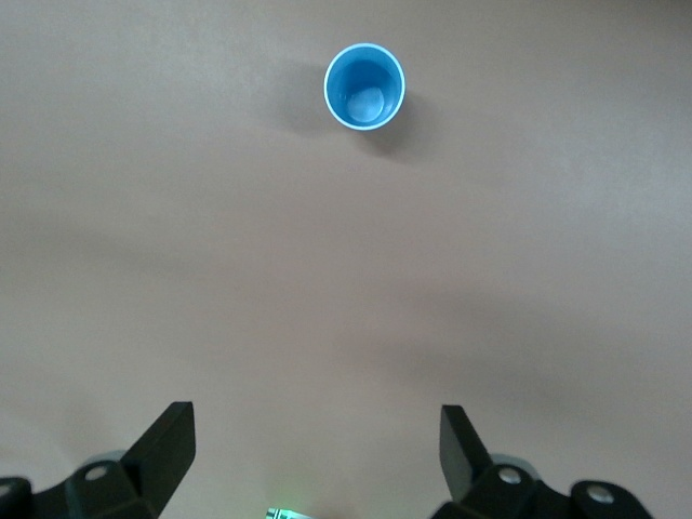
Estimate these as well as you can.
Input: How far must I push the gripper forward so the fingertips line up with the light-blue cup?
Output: 0.328 m
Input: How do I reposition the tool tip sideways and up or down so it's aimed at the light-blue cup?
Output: right 0.031 m and up 0.227 m
